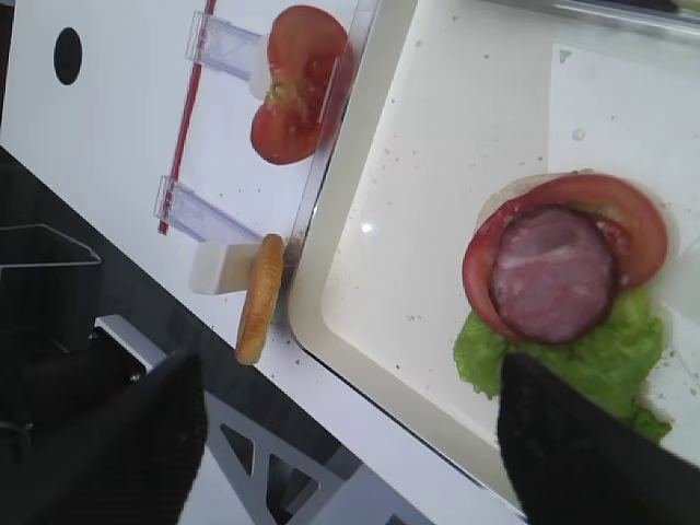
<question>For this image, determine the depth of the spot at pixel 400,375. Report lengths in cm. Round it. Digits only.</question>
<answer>33</answer>
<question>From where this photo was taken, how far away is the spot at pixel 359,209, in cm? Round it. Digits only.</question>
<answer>34</answer>
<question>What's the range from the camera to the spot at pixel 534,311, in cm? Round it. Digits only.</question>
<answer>24</answer>
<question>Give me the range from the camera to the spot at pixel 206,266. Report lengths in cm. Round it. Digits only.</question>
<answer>36</answer>
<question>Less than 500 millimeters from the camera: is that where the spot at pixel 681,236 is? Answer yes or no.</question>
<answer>yes</answer>
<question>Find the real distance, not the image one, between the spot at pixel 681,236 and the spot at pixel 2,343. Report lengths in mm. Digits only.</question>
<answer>2648</answer>
